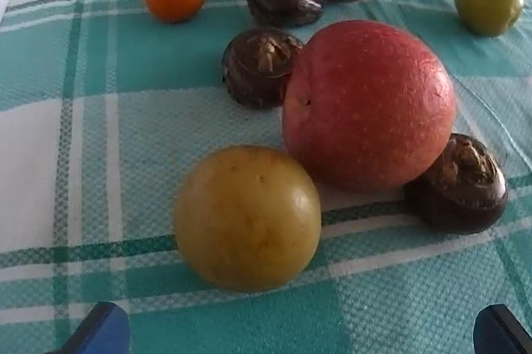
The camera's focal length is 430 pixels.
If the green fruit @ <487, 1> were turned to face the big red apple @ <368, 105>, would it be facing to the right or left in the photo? Left.
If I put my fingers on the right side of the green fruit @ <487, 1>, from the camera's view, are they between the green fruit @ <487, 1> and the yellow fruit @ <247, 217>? No.
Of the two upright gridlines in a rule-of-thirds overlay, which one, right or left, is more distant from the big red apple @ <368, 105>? Left.
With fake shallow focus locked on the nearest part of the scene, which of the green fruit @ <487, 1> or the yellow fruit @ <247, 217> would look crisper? The yellow fruit.
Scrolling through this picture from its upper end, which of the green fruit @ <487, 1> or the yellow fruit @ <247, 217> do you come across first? The green fruit.
